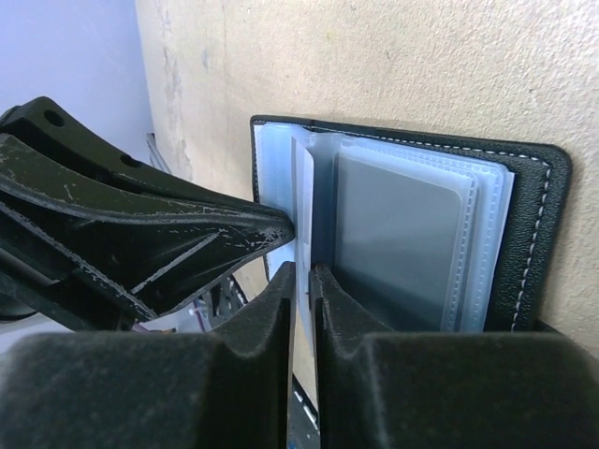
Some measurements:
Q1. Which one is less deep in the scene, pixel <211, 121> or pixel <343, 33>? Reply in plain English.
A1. The closer one is pixel <343, 33>.

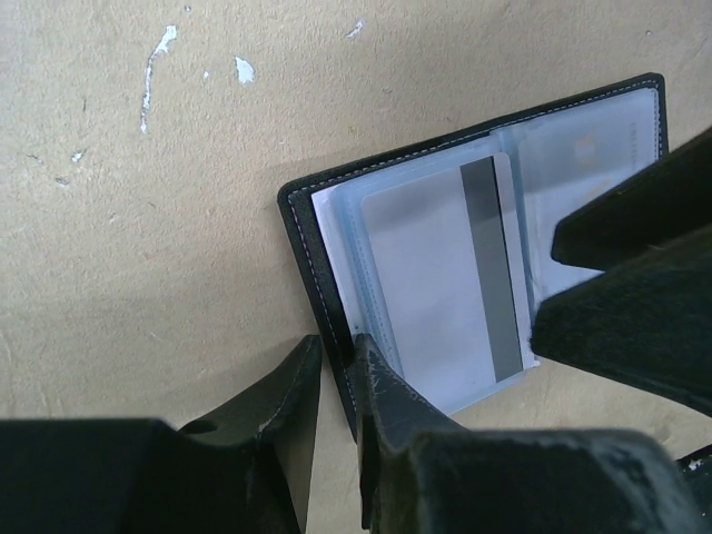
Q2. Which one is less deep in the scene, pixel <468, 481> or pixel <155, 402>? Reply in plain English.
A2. The closer one is pixel <468, 481>.

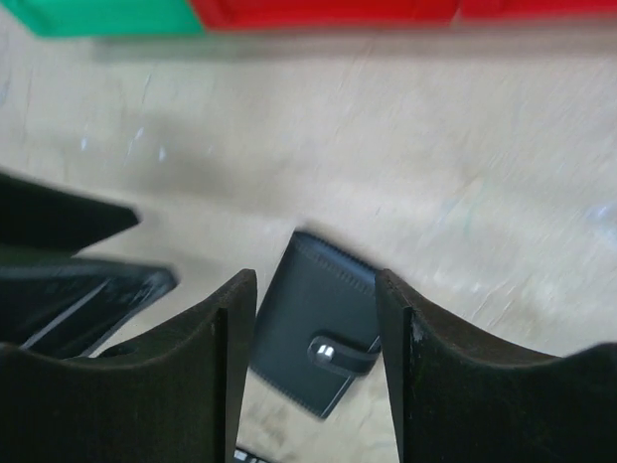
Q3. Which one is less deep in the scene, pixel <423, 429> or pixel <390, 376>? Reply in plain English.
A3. The closer one is pixel <423, 429>.

